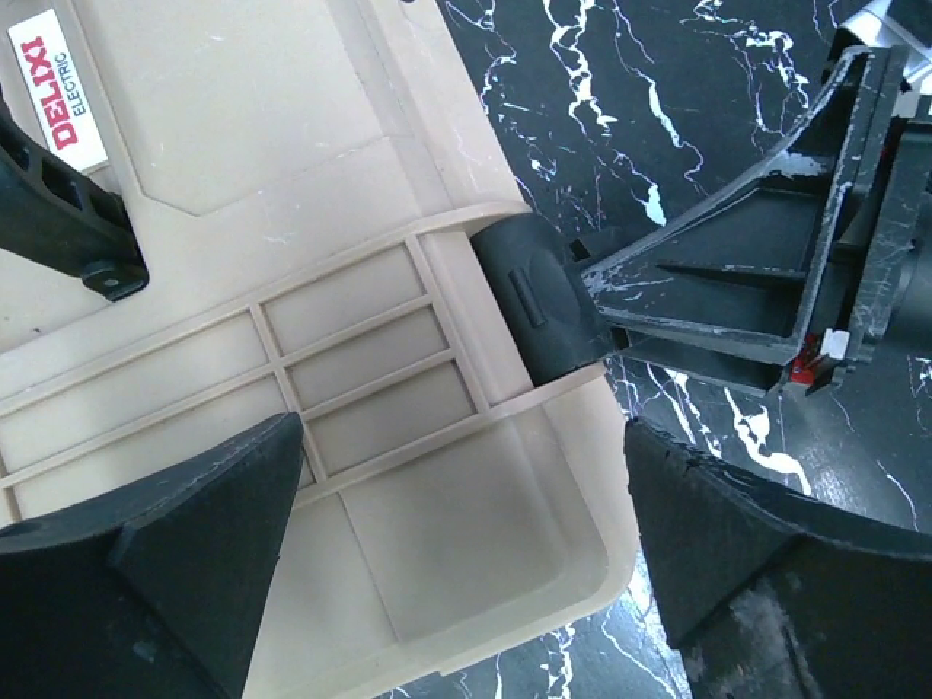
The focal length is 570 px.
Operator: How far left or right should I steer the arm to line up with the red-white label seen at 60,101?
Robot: Relative to the jaws, the side-to-side position of the red-white label seen at 60,101 is 5.3 inches left.
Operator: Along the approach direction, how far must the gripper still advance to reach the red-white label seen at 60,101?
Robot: Ignoring sideways offset, the red-white label seen at 60,101 is ahead of the fingertips along the tool axis by 4.1 inches.
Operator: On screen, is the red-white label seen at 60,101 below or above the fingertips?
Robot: In the picture, the red-white label seen at 60,101 is above the fingertips.
